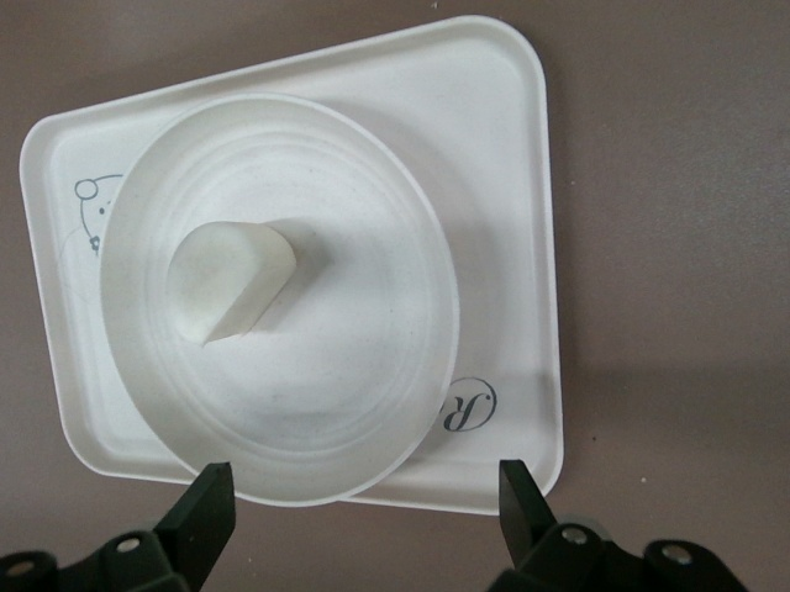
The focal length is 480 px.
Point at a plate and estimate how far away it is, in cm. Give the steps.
Pixel: (316, 401)
Opposite edges: (187, 114), (371, 483)
Apparent size = sqrt((371 - 187)^2 + (483 - 114)^2) = 412 px
Actual size: about 19.5 cm
Distance = focal length * actual size / apparent size = 480 * 19.5 / 412 = 22.7 cm
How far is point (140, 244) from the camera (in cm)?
25.9
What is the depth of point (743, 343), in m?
0.190
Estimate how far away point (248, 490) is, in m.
0.253
